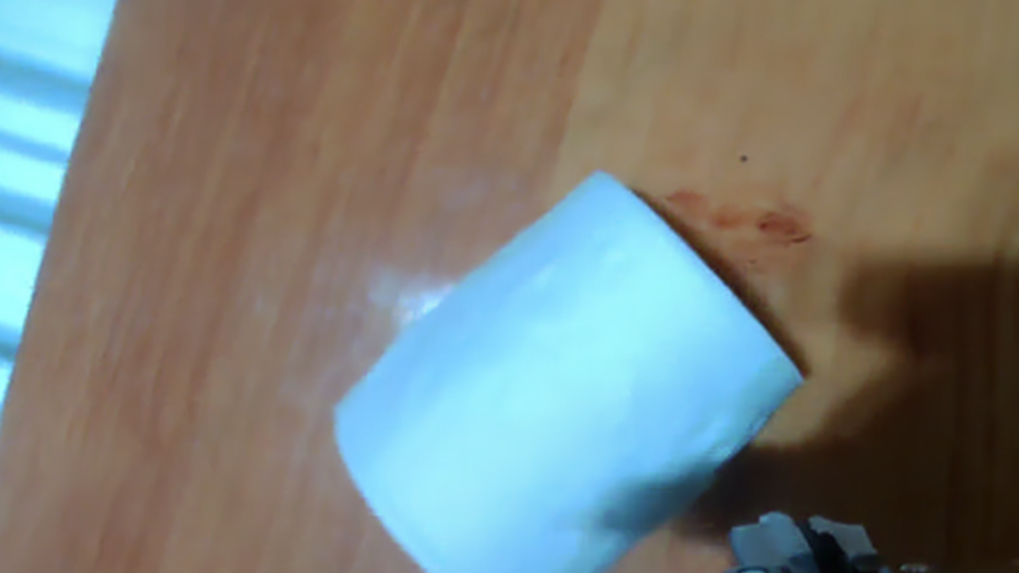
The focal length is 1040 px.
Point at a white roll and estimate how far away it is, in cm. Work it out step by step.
Position in the image: (561, 399)
Opposite edges: (399, 545), (713, 272)
Span in pixels = sqrt((713 - 399)**2 + (545 - 272)**2) = 416 px
True span ~ 10.9 cm
Distance from the camera = focal length * true span / span in pixels = 1040 * 10.9 / 416 = 27.2 cm
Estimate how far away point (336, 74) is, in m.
0.364
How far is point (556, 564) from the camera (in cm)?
28.7
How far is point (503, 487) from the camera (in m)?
0.274
